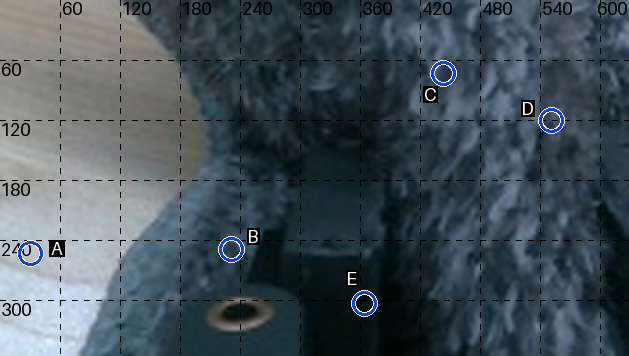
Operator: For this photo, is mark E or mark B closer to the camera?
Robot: mark E
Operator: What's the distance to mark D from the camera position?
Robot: 77 mm
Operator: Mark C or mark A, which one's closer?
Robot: mark C
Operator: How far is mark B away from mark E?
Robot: 26 mm
